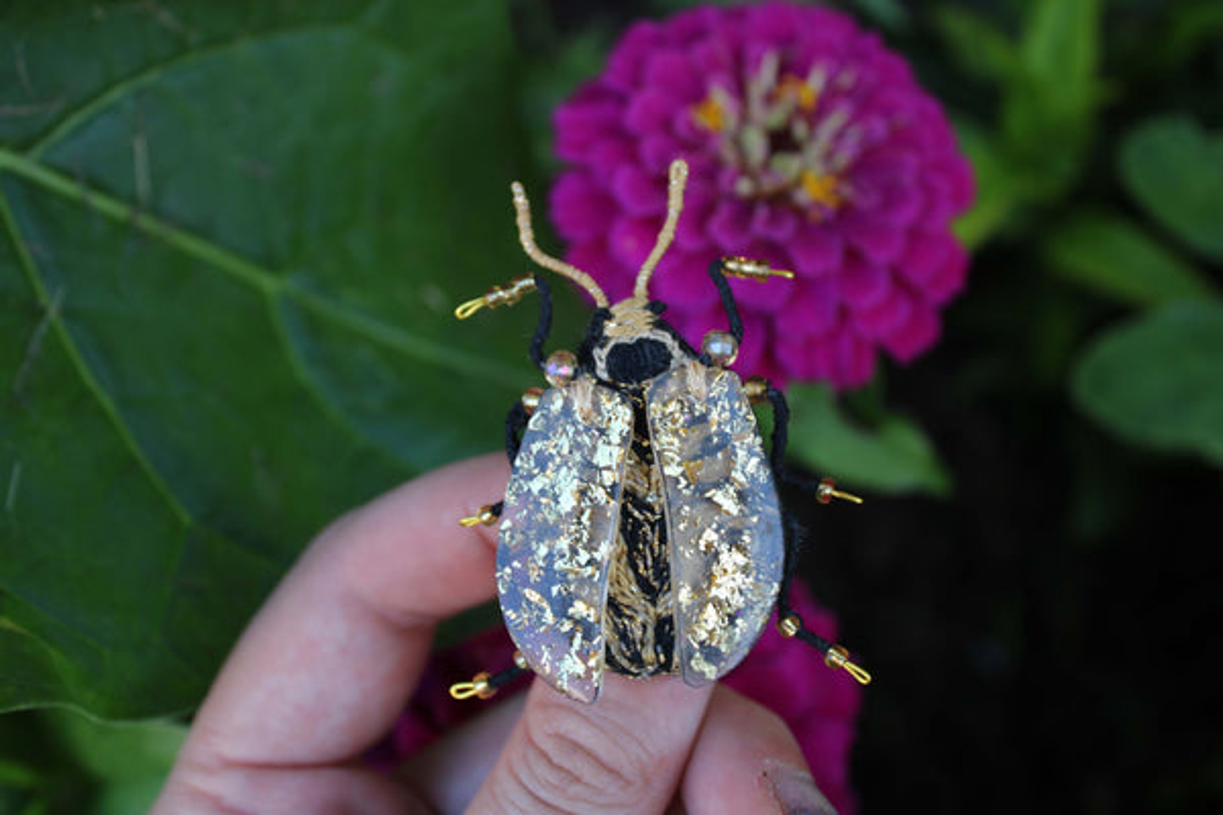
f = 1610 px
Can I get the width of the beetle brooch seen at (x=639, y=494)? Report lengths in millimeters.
38 millimeters
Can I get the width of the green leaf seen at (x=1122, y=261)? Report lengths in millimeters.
13 millimeters
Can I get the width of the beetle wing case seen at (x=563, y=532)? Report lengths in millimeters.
11 millimeters
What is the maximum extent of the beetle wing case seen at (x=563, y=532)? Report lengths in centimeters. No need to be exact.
3 centimeters
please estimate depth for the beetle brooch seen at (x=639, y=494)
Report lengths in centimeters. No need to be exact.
16 centimeters
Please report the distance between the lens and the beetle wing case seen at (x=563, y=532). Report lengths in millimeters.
157 millimeters
